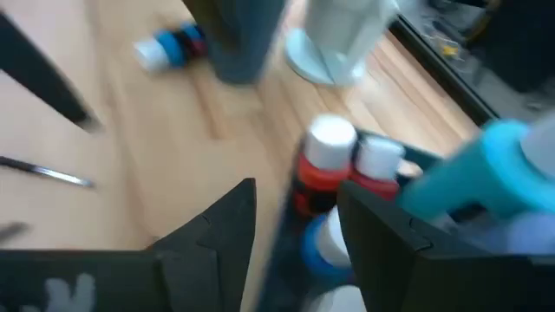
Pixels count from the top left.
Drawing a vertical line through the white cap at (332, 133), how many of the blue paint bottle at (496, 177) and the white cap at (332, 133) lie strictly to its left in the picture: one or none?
None.

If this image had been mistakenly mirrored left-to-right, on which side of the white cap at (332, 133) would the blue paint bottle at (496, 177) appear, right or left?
Left.

